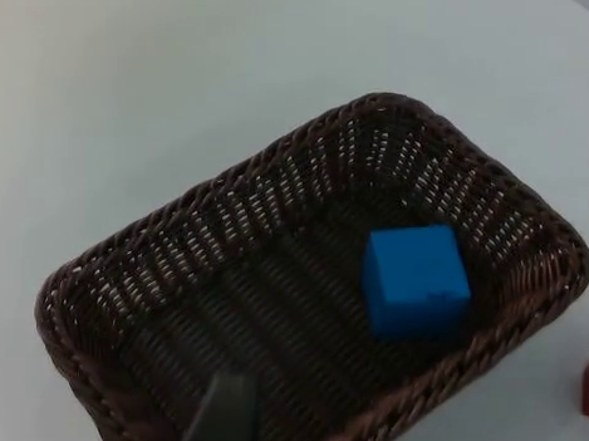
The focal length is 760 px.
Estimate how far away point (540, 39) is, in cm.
66.0
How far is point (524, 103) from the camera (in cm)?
61.8
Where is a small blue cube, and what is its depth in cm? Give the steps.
Position in the image: (415, 275)
Opposite edges: (410, 227), (420, 335)
Size in the image = sqrt((420 - 410)^2 + (335 - 227)^2) = 108 px
Real size: about 6.8 cm
Distance = focal length * real size / size in the image = 760 * 6.8 / 108 = 47.9 cm
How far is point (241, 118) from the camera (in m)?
0.607
